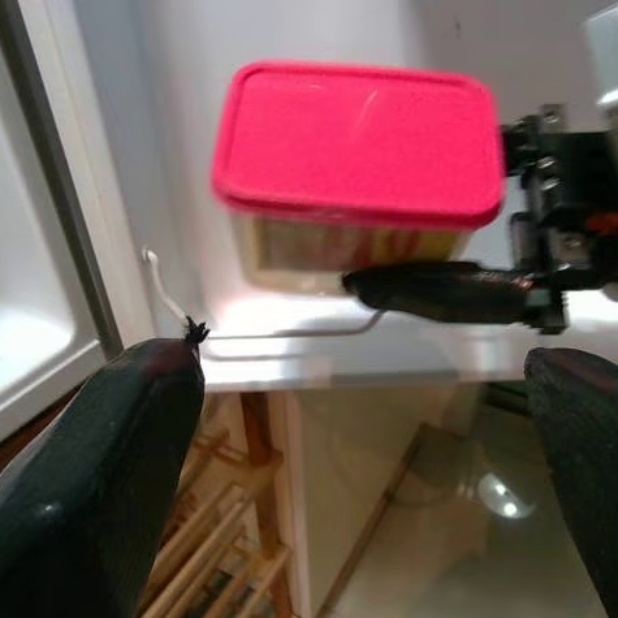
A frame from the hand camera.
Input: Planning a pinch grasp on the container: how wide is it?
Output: I'd estimate 93 millimeters.
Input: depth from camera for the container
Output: 172 millimeters from the camera.
